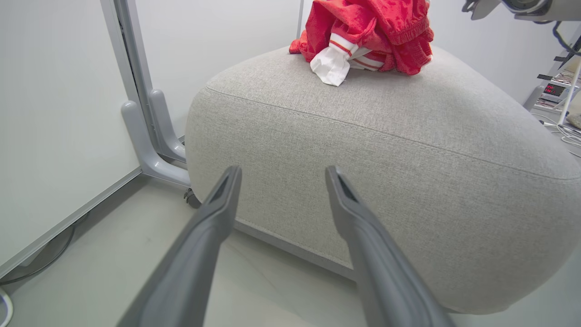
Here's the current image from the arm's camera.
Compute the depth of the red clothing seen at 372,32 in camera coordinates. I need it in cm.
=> 26.5 cm, roughly.
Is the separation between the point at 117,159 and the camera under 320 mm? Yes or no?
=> no
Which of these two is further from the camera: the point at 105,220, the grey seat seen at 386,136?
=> The point at 105,220, by depth.
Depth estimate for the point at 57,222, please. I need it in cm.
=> The camera is 39.3 cm from the point at 57,222.
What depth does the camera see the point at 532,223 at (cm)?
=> About 21.1 cm.
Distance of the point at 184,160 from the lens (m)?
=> Its depth is about 0.615 m.
